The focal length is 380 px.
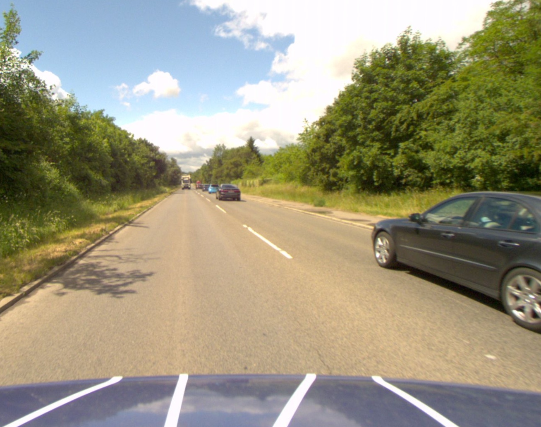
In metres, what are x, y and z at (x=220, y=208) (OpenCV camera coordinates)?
(-3.17, -0.30, 22.60)

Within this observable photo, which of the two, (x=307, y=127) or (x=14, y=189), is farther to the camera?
(x=307, y=127)

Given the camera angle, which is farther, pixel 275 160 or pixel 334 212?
pixel 275 160

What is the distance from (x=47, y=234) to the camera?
982 centimetres

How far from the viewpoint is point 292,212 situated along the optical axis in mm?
21784

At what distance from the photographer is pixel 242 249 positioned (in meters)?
9.38

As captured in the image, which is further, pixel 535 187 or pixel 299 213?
pixel 299 213

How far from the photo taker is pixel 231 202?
29792 mm

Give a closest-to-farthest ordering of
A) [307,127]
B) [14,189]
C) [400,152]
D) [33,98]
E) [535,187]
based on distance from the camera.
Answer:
[33,98] < [14,189] < [535,187] < [400,152] < [307,127]

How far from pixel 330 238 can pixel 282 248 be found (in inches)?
104

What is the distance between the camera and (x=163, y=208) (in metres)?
23.6

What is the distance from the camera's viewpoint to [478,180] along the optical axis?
19.0 metres

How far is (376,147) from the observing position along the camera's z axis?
23.6 m

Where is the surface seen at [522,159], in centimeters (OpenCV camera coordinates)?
(848, -199, 1554)

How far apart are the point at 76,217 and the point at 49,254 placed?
6350 millimetres

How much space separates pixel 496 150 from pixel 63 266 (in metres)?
18.6

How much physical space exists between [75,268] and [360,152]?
20.8 m

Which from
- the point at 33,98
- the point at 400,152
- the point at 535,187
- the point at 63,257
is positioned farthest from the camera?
the point at 400,152

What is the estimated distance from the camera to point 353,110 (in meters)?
27.1

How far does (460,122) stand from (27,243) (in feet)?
65.6

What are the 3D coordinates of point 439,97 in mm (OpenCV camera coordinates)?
(8274, -6029, 21498)

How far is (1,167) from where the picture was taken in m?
11.7

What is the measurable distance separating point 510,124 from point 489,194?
3704 mm
